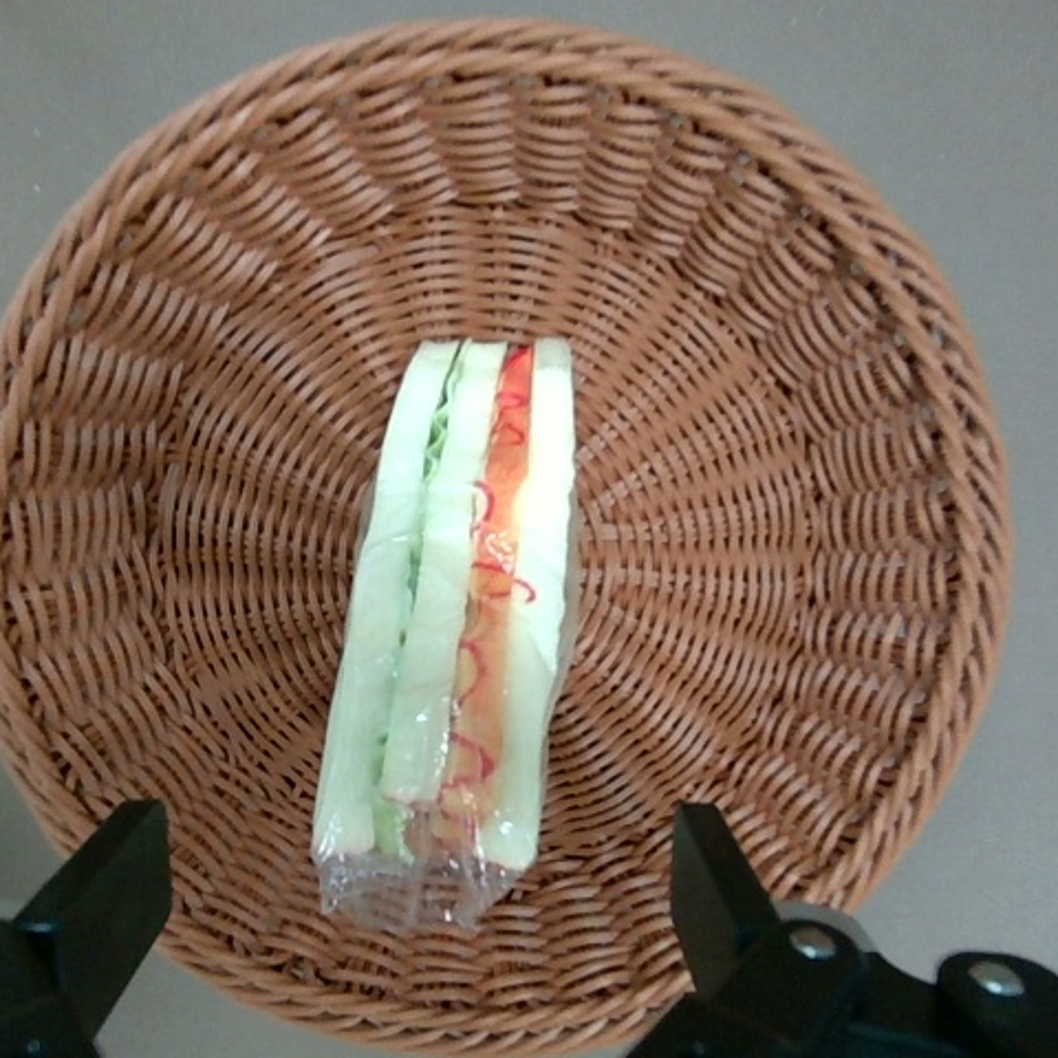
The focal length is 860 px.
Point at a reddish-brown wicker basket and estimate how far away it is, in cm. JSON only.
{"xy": [389, 188], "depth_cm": 25.3}
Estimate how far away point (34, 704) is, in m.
0.247
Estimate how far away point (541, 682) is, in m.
0.185
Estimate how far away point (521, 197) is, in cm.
26.1
